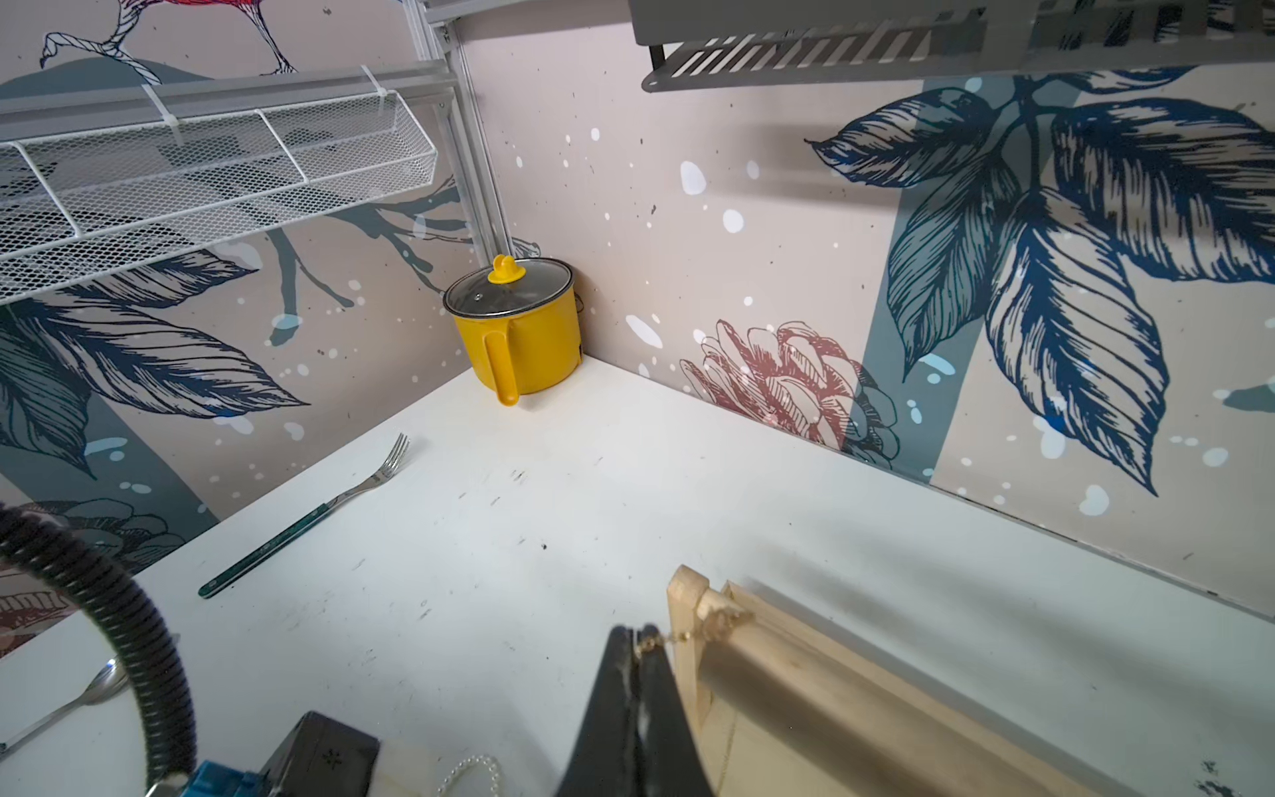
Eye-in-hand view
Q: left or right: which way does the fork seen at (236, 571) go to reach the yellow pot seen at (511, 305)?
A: right
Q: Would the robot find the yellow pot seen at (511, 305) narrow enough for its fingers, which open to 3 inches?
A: No.
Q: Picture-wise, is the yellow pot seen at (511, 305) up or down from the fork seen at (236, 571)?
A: up
